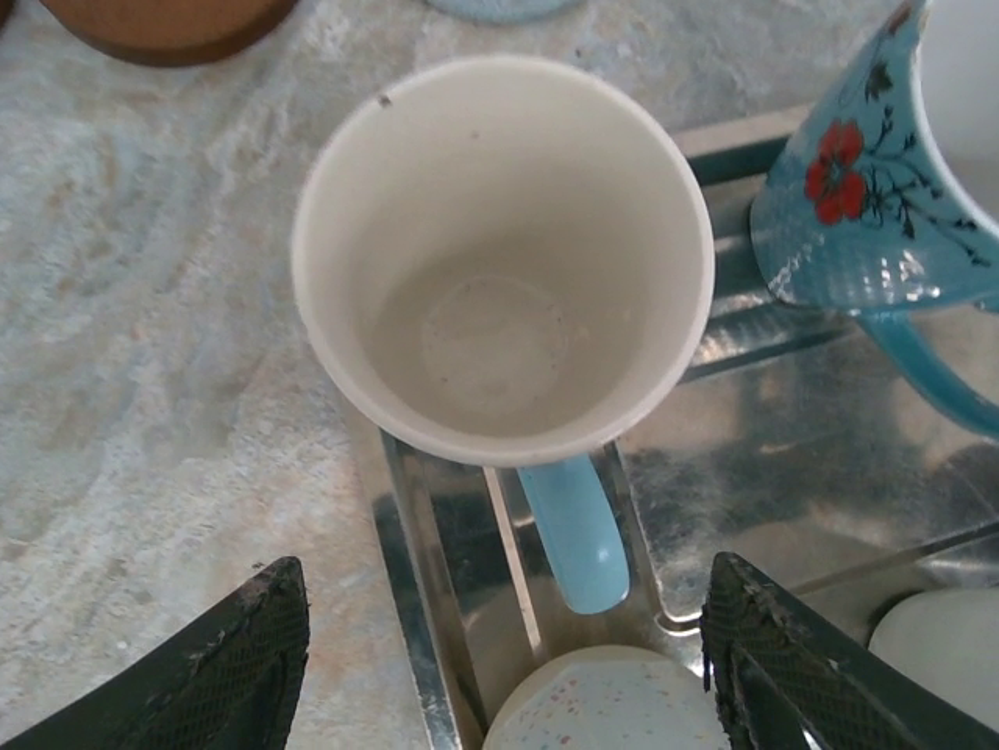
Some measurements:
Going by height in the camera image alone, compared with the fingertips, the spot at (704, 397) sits higher.
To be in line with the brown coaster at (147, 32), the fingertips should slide 5.0 inches to the left.
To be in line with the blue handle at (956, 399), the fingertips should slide 5.3 inches to the right.
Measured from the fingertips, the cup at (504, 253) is 5.1 inches away.
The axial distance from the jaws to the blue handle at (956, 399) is 3.5 inches.
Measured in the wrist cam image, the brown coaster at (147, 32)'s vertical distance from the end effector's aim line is 3.3 inches up.
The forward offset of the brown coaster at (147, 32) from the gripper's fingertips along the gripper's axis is 7.0 inches.
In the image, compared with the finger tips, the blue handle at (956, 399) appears higher.
